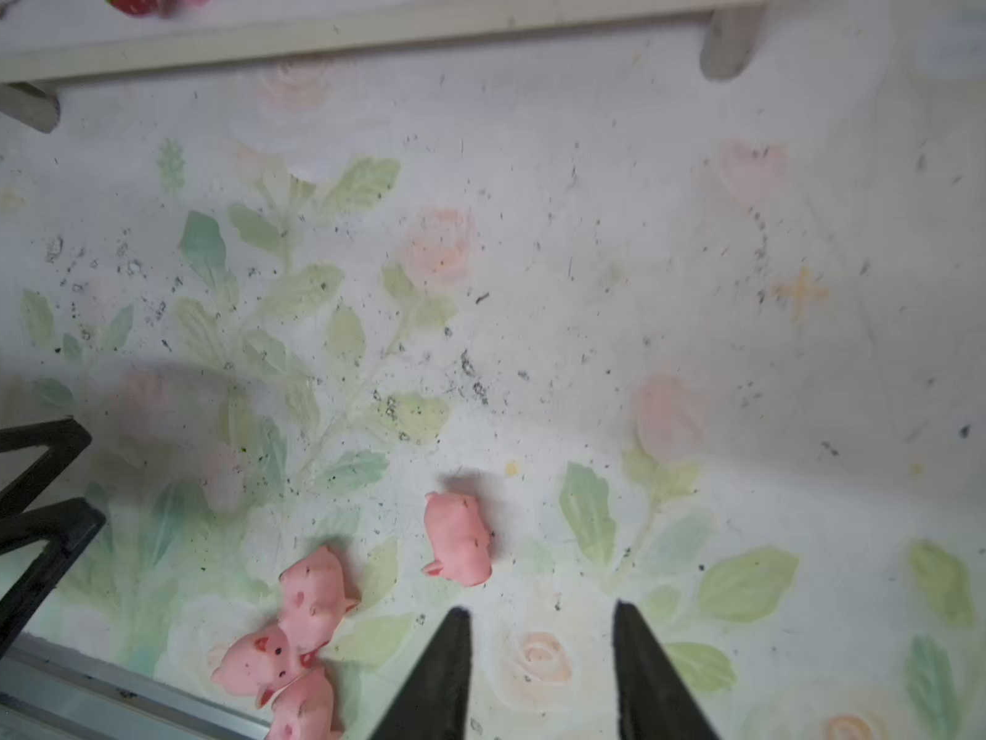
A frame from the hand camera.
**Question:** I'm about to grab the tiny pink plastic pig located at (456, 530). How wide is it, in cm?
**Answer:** Around 2.9 centimeters

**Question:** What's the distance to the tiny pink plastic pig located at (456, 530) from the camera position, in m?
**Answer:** Around 0.206 meters

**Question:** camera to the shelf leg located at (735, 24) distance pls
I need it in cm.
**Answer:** Around 19.4 centimeters

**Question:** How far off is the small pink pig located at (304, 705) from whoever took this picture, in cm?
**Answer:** Around 21.9 centimeters

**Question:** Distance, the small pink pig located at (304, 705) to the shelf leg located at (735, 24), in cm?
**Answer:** Around 38.4 centimeters

